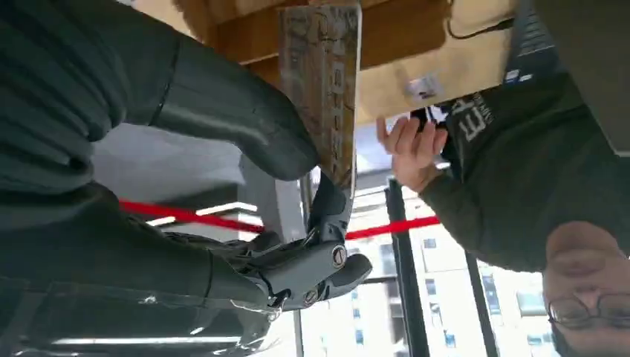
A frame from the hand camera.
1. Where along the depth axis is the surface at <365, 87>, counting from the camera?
22.1 in, roughly.
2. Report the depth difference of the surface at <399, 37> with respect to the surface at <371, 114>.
Just about -14.2 in.
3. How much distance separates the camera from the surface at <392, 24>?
Around 12.0 in.
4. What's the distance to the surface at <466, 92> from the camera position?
Its depth is about 24.4 in.
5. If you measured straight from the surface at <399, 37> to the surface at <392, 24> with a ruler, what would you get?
Just about 0.7 in.
